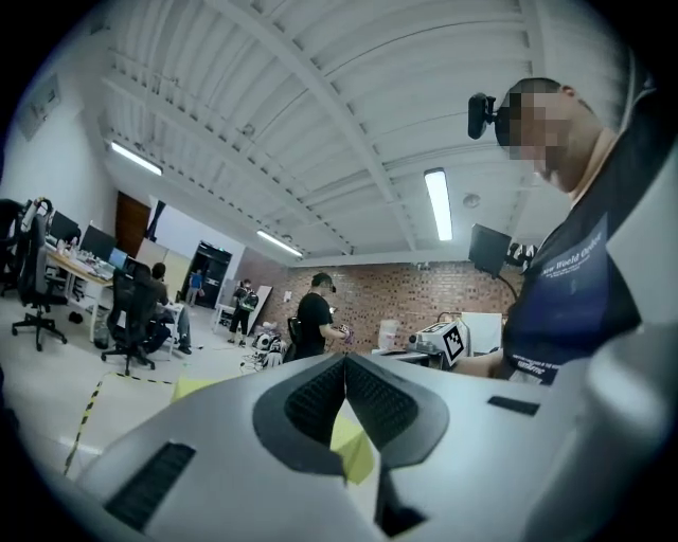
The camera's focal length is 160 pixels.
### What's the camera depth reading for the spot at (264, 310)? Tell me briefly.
About 5.05 meters.

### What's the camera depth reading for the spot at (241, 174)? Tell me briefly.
About 2.09 meters.

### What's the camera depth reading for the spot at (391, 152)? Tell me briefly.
About 1.47 meters.

